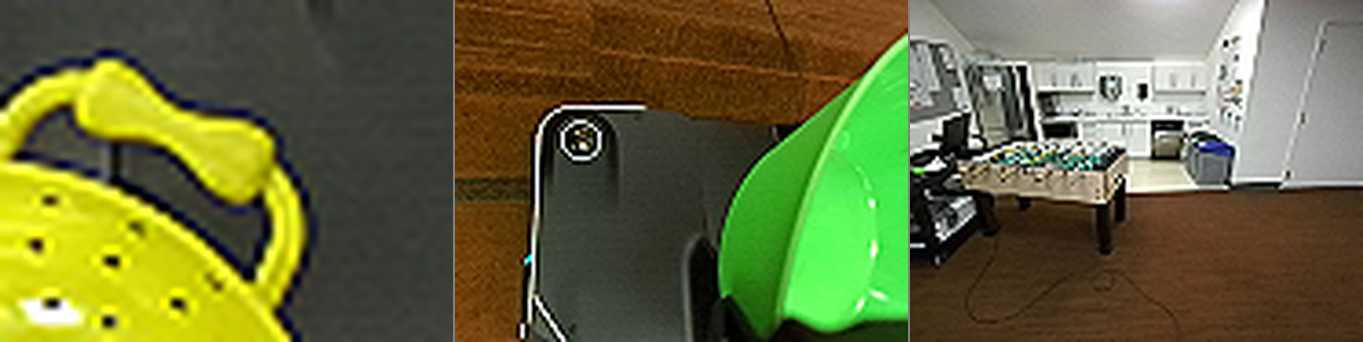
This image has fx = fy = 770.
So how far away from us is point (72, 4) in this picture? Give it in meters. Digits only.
0.516
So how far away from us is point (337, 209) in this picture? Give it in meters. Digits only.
0.408
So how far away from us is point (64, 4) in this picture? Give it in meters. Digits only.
0.520
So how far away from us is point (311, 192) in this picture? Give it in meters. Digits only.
0.413
